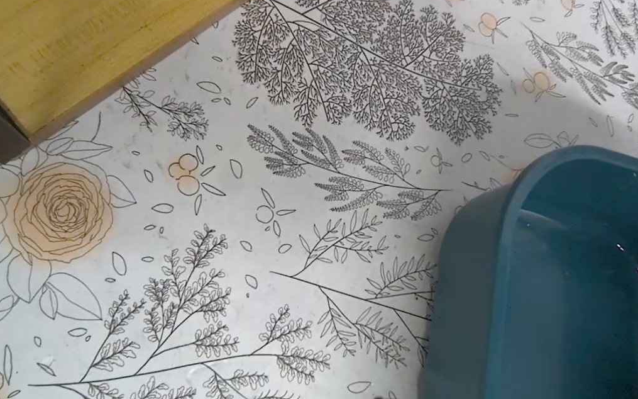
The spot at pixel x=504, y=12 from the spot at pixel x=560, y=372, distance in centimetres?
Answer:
19.4
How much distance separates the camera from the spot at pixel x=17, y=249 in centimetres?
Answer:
16.8
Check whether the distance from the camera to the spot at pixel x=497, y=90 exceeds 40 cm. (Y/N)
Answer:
N.
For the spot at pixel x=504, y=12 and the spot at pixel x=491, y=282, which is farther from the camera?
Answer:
spot at pixel x=504, y=12
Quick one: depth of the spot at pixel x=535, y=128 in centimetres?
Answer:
24.9
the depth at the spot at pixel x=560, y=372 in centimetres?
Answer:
23.0
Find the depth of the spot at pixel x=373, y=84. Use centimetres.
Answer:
22.2
